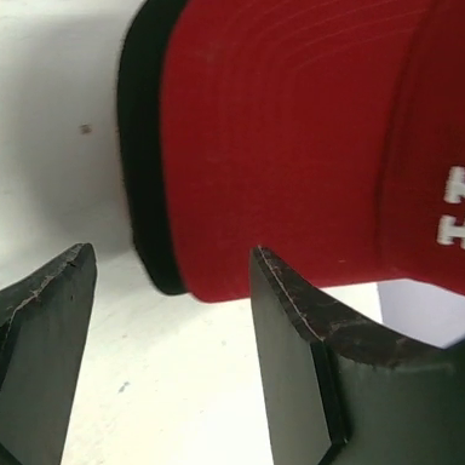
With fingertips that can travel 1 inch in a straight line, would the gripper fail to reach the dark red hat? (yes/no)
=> yes
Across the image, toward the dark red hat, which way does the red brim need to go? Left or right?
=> right
